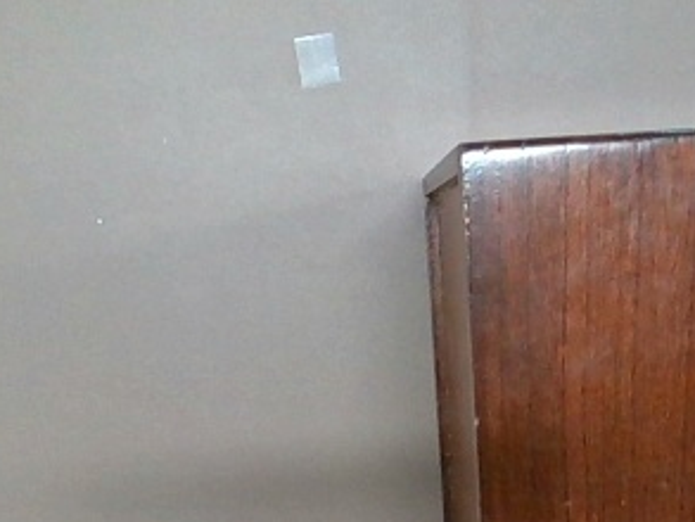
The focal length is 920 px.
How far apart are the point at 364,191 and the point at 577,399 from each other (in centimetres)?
24.6

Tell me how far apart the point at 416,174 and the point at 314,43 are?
0.099m

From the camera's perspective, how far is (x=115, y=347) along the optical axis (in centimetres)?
58.3

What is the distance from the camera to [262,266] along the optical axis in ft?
1.911

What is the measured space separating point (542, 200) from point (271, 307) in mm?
251

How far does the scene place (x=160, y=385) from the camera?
584 mm

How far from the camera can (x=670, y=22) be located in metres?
0.580

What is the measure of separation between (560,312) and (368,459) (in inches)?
9.75

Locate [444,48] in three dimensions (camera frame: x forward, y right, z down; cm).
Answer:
(58.0, 6.0, -12.7)

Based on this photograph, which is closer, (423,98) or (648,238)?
(648,238)

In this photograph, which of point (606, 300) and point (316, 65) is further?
point (316, 65)

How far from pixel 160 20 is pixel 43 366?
225 millimetres

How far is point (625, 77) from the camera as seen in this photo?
1.907 ft

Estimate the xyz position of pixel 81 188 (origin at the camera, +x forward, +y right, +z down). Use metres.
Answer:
(0.582, -0.163, -0.043)

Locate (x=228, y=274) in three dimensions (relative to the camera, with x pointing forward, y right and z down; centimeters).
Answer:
(58.2, -7.4, 0.9)

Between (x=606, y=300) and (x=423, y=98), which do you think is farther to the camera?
(x=423, y=98)

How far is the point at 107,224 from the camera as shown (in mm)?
582

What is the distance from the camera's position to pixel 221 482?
58.4 cm

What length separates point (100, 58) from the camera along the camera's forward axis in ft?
1.903

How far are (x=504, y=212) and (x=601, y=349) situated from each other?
0.227 ft

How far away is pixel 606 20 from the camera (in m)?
0.580
